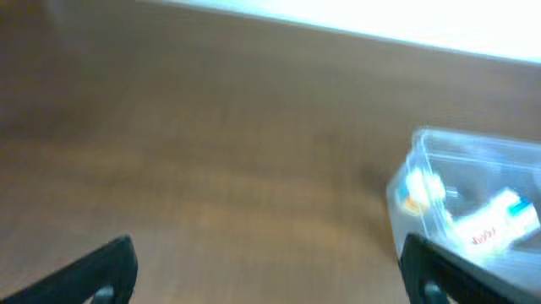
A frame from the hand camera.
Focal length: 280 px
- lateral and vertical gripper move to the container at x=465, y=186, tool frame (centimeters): right 25.3, down 12.3
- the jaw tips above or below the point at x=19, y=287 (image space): above
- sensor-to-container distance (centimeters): 35.5
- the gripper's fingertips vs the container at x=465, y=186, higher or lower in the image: lower
